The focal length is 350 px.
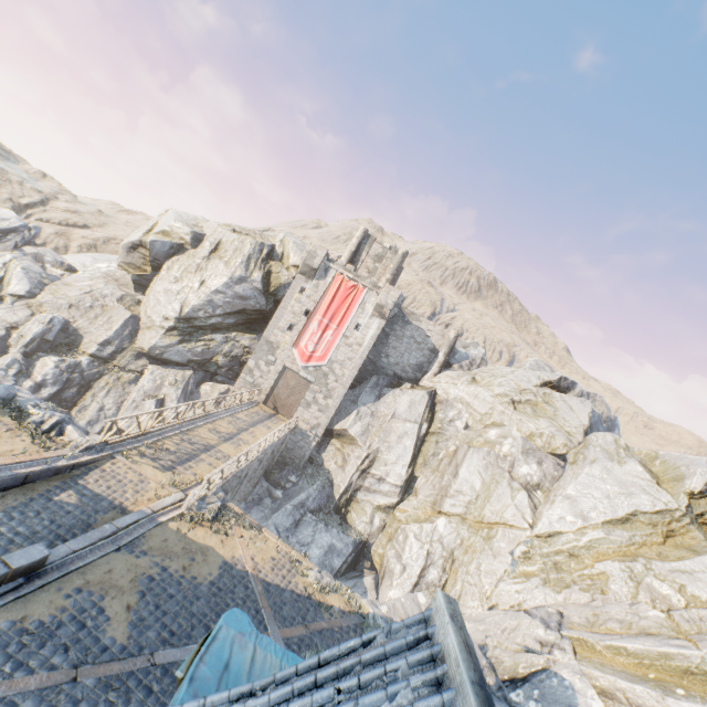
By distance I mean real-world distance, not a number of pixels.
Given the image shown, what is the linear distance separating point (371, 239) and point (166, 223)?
21.4 m

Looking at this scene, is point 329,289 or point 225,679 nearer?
point 225,679

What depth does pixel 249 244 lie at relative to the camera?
3356 centimetres

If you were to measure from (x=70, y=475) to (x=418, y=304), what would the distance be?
2527 inches

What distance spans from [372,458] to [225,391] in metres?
15.0

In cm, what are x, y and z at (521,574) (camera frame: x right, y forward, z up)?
(879, 1845, -1156)

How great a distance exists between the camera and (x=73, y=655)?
6988 mm

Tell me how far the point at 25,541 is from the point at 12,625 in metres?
3.19

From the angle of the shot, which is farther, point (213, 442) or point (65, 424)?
point (213, 442)

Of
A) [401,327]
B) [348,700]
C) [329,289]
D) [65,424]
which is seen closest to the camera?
[348,700]

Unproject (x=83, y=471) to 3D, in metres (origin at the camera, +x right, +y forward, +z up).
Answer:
(-9.33, 12.21, -4.06)

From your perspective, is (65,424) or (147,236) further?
(147,236)

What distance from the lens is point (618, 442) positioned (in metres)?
23.6

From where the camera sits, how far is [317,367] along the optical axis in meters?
31.4

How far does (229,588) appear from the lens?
10.6 meters

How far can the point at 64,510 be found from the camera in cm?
1062

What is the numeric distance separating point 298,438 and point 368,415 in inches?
255

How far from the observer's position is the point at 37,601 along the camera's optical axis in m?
7.54

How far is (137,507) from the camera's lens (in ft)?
39.3

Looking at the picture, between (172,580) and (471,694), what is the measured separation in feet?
34.4

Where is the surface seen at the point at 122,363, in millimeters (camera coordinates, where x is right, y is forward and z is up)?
(-20479, 31281, -929)

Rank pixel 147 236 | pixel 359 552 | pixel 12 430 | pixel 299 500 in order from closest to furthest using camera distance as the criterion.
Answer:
pixel 12 430 → pixel 359 552 → pixel 299 500 → pixel 147 236

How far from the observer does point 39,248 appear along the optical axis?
118ft
